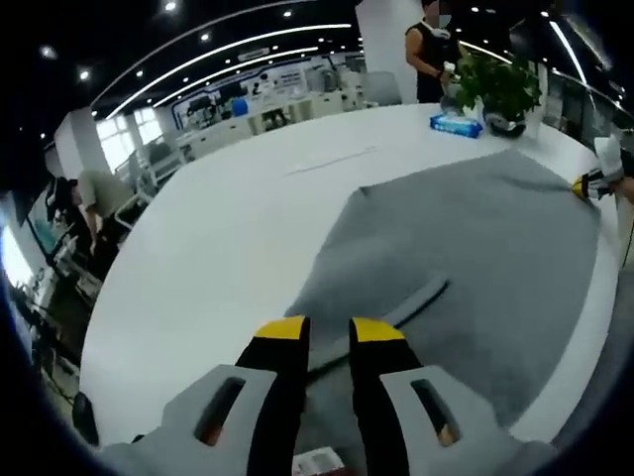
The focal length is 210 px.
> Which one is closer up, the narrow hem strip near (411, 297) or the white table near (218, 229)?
narrow hem strip
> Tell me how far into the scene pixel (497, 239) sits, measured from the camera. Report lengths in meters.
0.19
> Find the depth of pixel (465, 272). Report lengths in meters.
0.17
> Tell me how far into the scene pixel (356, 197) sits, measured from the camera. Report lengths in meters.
0.30
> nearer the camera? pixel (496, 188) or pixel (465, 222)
pixel (465, 222)
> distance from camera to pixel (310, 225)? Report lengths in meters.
0.28
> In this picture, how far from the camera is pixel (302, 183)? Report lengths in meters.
0.38
